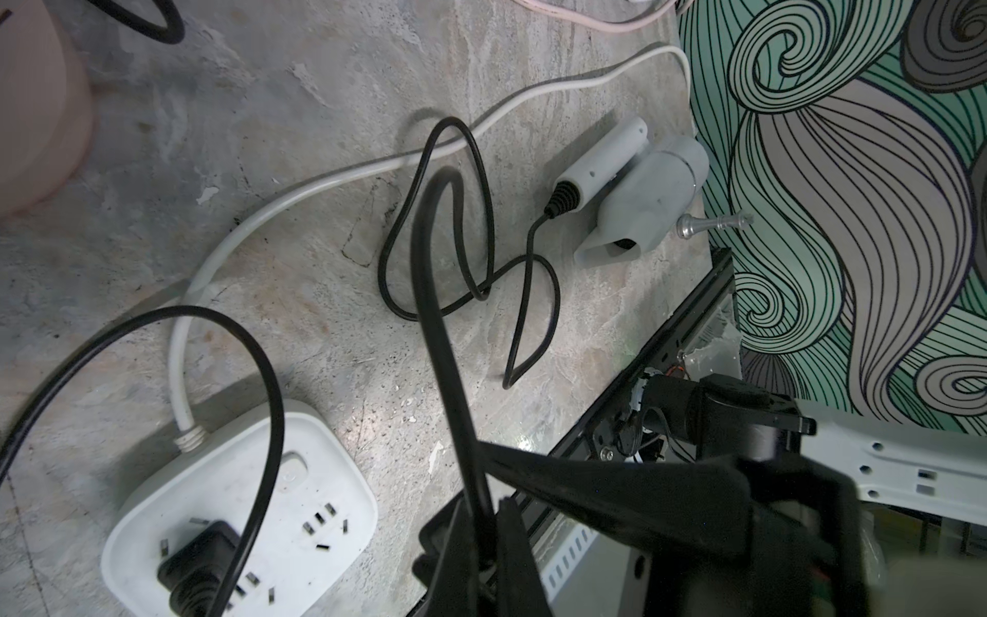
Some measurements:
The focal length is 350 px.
(1) Determine how far the end effector tips are from the grey-white blow dryer at column 640, row 181.
a. 305 millimetres
b. 3238 millimetres
c. 670 millimetres
d. 1473 millimetres
Solution: a
